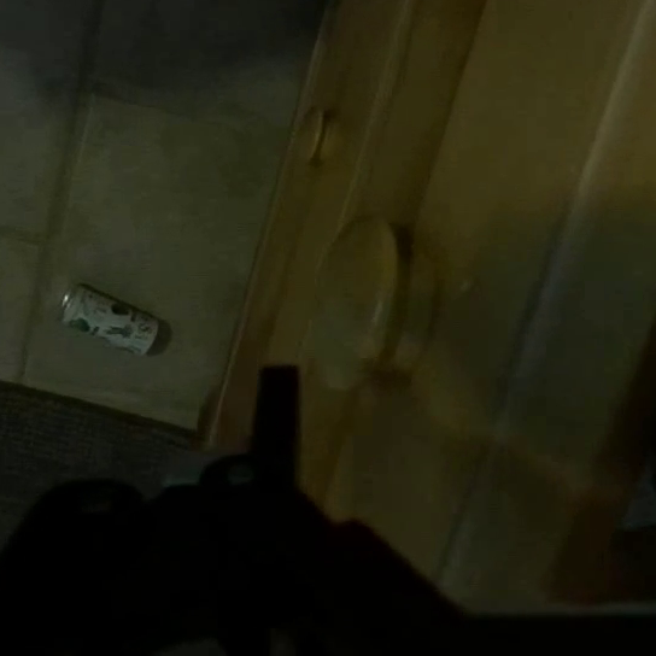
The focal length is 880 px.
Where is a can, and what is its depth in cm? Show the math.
Location: (110, 321)
Edges: (61, 298), (167, 345)
Size in pixels = √((167 − 61)² + (345 − 298)²) = 116 px
Actual size ≈ 12.3 cm
Depth = focal length × actual size / size in pixels = 880 × 12.3 / 116 = 93.3 cm
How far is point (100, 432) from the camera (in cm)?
96.3
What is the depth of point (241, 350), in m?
0.883
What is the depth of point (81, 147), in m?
0.868
